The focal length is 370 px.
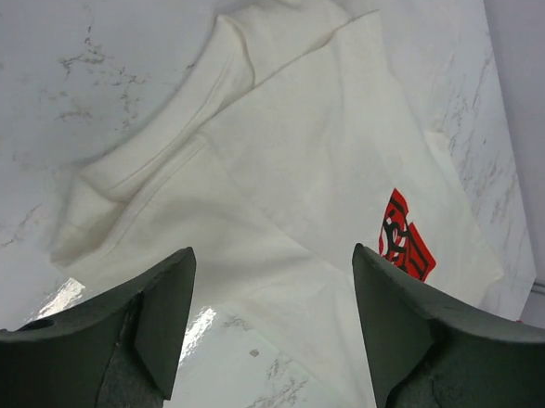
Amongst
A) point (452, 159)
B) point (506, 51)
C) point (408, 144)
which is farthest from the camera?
point (506, 51)

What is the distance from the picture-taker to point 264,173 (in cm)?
29.4

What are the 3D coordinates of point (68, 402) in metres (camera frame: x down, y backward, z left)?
(0.035, -0.062, 0.035)

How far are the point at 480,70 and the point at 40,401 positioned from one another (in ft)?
2.091

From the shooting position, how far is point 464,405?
0.063 meters

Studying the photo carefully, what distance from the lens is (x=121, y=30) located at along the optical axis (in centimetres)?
22.2

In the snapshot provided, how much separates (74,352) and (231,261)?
23.0cm

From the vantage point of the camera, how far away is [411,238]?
0.469 m

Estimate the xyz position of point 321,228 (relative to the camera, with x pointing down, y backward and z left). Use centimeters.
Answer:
(2.4, -35.4, -4.8)

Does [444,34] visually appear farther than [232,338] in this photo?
Yes

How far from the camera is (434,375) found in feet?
0.237

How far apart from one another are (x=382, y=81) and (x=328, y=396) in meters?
0.353

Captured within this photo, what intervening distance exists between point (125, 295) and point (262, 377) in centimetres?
27.9

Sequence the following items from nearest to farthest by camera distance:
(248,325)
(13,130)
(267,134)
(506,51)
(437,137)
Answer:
(13,130), (267,134), (248,325), (437,137), (506,51)

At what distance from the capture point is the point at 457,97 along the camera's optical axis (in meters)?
0.503

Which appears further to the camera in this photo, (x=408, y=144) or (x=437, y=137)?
(x=437, y=137)

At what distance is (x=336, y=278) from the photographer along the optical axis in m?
0.381

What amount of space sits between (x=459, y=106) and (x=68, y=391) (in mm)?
566

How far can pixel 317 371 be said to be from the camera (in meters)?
0.384

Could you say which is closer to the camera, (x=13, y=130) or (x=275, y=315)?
(x=13, y=130)

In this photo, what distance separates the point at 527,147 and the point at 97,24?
2.357ft

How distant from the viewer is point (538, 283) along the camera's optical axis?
913 millimetres

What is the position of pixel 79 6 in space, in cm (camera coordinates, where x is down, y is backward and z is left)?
(-11.1, -20.6, 10.9)
